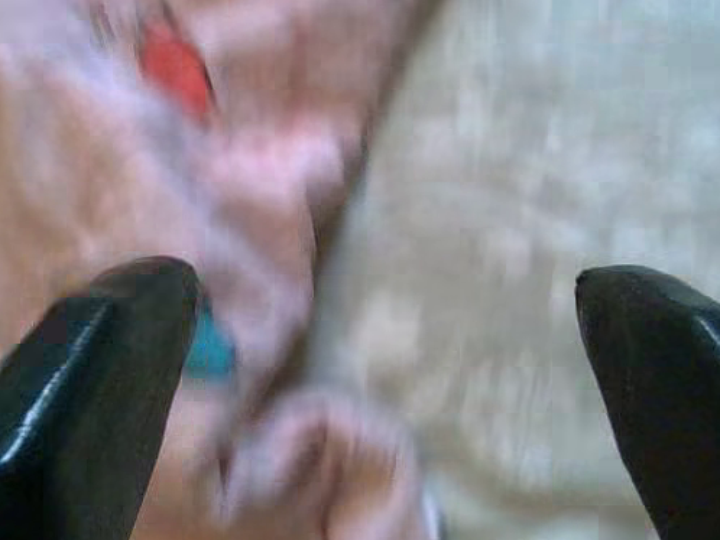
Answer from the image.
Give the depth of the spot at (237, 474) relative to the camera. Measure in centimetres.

24.2 centimetres

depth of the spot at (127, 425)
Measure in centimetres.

7.4 centimetres

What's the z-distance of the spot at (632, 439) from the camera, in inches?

3.3 inches

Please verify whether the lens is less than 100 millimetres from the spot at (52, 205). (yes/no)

No

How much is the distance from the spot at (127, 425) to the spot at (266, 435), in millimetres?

177 millimetres

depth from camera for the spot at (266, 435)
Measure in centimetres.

24.4 centimetres

